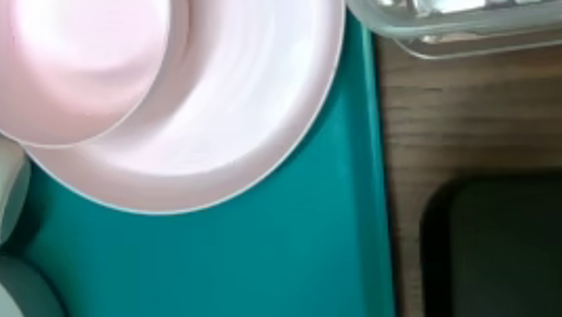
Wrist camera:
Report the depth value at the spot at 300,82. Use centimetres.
31.2 cm
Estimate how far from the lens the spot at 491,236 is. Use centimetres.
30.8 cm
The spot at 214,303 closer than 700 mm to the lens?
yep
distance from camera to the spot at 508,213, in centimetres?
30.5 cm
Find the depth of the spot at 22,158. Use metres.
0.346 m
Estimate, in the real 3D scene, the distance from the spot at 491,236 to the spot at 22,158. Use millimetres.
234 mm
